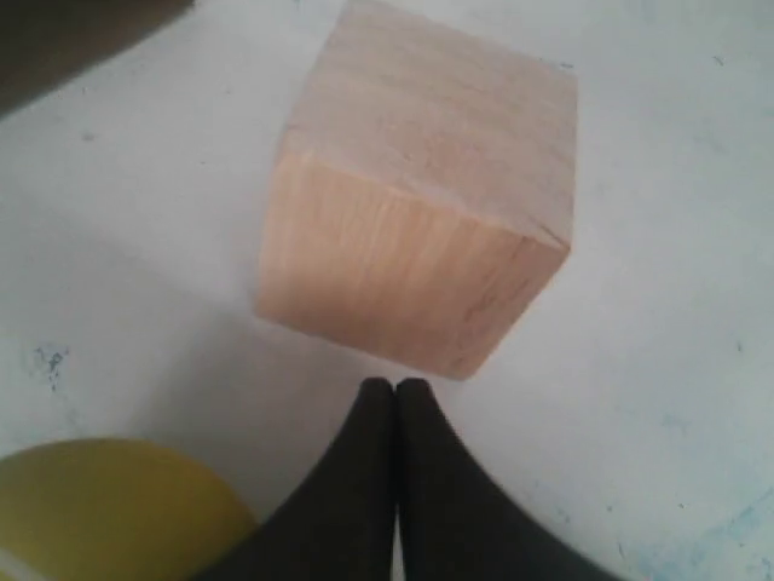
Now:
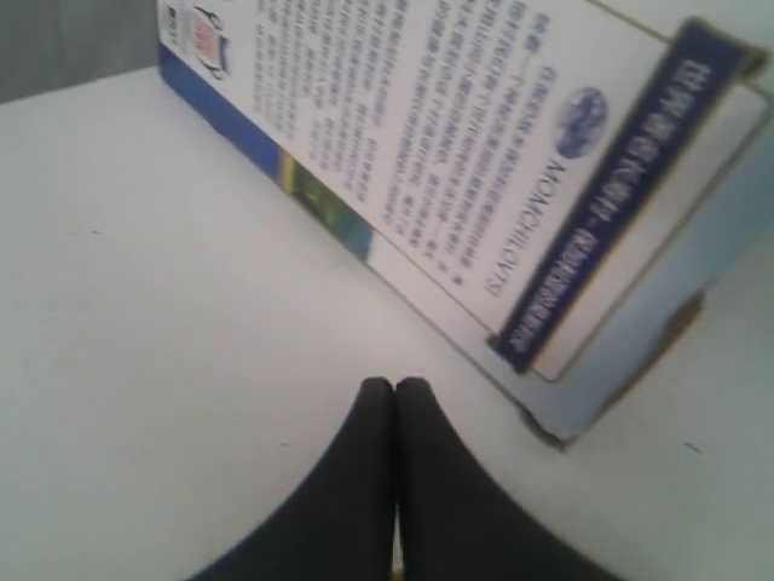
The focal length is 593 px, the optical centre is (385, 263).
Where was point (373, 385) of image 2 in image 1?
on the gripper
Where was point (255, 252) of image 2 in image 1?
out of view
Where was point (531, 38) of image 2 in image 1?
out of view
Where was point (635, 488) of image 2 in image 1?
out of view
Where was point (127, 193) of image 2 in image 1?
out of view
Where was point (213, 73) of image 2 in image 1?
out of view
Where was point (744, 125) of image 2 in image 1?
out of view
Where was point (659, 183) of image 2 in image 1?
out of view
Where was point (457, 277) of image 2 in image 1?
out of view
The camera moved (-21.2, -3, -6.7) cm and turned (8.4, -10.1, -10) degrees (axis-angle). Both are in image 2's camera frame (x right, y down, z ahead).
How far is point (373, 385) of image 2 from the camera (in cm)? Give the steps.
In image 1: it moves with the camera, so can't triangulate
Depth by eye: about 11.2 cm
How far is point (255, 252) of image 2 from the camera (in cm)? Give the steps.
In image 1: out of view, so can't triangulate
Depth by eye: about 20.5 cm
